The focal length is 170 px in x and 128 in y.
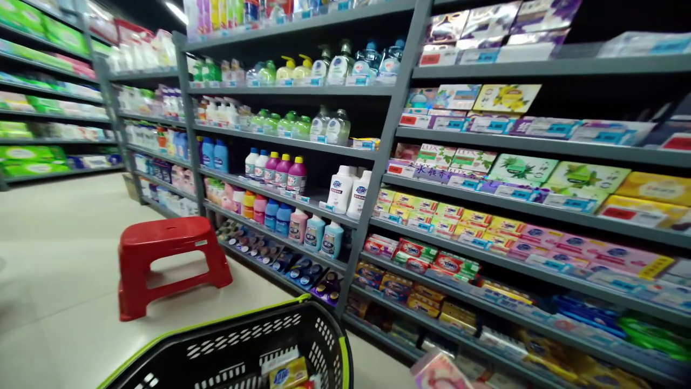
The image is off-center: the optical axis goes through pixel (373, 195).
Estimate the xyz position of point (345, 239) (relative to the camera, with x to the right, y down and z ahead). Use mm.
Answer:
(-142, 296, 848)

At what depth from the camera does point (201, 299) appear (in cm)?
95.7

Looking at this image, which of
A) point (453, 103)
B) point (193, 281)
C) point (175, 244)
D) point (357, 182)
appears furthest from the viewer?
point (193, 281)

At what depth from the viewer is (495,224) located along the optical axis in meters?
0.45

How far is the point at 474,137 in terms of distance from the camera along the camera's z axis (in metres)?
0.41

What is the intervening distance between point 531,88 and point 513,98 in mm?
31

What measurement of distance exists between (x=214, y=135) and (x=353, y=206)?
114.7 cm

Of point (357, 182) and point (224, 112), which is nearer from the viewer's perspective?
point (357, 182)

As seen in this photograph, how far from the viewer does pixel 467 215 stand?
0.48m

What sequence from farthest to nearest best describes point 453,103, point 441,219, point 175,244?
point 175,244 → point 441,219 → point 453,103

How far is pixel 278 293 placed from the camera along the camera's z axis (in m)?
0.99

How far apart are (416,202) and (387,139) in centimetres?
25.8

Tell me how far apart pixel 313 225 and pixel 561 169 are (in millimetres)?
815

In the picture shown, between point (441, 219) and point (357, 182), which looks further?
point (357, 182)

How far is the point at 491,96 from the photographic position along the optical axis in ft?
1.20

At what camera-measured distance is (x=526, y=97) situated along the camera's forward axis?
1.133ft

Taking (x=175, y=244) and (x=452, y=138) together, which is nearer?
(x=452, y=138)

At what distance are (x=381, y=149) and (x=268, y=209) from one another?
0.72 m

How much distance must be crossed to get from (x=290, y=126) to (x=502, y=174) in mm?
737

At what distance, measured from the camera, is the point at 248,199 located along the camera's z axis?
922mm

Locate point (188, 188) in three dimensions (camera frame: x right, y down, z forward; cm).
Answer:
(-131.5, -6.4, 120.0)

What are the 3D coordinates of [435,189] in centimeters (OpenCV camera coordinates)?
(17.9, -1.9, 48.4)

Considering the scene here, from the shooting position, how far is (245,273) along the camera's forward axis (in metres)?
1.05
